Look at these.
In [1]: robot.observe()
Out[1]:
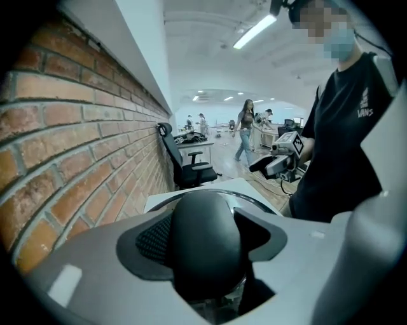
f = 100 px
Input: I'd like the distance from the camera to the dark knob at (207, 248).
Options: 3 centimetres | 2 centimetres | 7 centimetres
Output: 7 centimetres
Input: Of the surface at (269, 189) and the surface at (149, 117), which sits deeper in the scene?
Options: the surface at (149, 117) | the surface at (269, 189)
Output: the surface at (269, 189)
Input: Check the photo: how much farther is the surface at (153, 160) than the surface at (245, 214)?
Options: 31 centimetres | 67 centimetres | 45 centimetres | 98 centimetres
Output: 67 centimetres
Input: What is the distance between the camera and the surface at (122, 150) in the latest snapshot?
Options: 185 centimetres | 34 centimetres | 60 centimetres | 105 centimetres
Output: 34 centimetres
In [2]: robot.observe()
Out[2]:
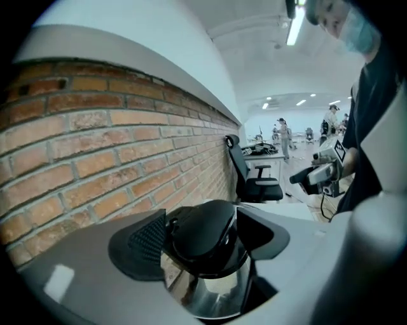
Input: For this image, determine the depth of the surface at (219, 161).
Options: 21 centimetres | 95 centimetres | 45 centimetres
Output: 95 centimetres
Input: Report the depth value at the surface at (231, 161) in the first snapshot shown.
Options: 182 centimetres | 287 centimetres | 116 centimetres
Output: 287 centimetres
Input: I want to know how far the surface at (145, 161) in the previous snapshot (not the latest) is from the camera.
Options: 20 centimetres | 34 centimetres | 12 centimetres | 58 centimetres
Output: 58 centimetres
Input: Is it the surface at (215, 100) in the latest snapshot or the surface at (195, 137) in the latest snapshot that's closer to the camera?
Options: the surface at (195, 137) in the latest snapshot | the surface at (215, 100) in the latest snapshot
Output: the surface at (195, 137) in the latest snapshot
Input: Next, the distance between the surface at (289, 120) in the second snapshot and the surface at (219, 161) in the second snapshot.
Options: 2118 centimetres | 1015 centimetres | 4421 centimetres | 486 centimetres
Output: 486 centimetres
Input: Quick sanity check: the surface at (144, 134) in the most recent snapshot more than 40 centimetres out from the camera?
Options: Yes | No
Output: No
